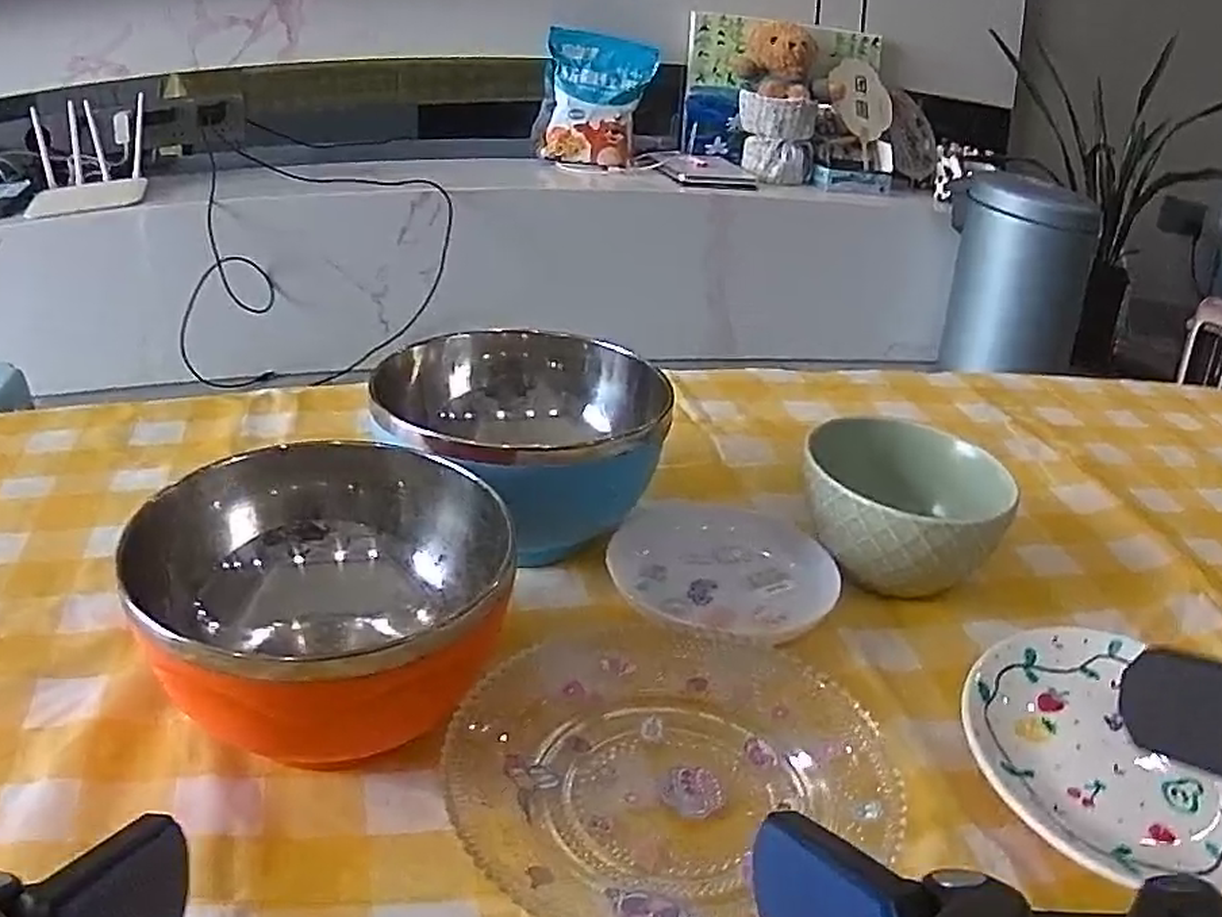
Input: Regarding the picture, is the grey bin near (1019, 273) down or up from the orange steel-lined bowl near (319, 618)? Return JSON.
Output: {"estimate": "up"}
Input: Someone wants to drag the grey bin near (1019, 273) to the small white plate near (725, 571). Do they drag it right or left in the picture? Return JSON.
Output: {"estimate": "left"}
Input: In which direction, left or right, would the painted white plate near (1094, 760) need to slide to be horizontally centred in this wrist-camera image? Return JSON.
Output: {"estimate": "left"}
